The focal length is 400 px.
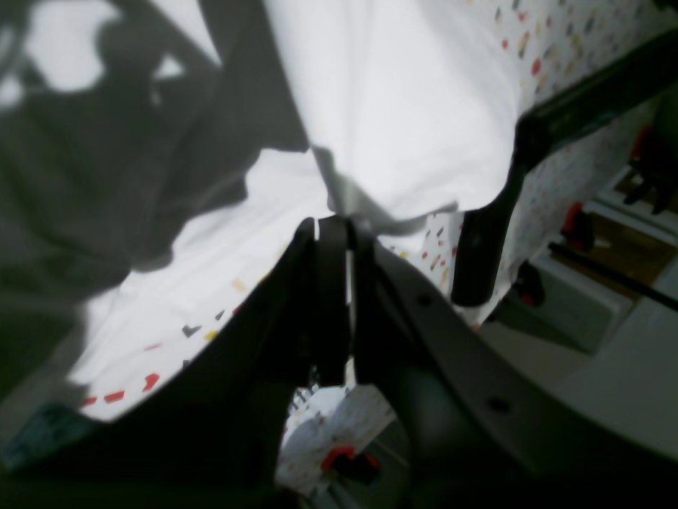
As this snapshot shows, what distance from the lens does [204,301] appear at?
22.4cm

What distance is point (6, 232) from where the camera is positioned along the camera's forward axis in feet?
0.478

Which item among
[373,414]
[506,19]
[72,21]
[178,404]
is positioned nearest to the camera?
[178,404]

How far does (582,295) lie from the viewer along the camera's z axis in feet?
5.522

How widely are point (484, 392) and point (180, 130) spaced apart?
0.160m

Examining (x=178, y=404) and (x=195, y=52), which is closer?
(x=178, y=404)

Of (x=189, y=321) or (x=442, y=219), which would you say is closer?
(x=189, y=321)

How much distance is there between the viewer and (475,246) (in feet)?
1.350

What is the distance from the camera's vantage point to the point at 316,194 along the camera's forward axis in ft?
0.789

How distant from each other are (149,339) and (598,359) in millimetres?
2173

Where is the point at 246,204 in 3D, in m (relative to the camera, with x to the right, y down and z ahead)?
(-0.049, -0.027, 0.211)

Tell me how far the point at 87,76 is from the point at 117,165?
0.111ft

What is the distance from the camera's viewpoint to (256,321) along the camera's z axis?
0.250ft

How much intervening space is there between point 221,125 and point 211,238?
0.059 m

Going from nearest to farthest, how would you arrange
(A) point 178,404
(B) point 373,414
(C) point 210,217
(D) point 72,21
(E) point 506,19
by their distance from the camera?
(A) point 178,404 < (D) point 72,21 < (C) point 210,217 < (E) point 506,19 < (B) point 373,414

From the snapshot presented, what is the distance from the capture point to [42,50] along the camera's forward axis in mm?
128

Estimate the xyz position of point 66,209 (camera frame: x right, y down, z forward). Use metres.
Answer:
(-0.107, -0.018, 0.155)

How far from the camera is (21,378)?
176 millimetres

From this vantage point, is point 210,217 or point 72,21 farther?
point 210,217

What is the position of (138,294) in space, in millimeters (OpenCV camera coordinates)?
(-98, 20, 194)

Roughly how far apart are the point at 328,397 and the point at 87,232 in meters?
0.253

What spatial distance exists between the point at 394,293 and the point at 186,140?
5.19 inches

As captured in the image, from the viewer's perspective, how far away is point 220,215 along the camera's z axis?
8.01 inches
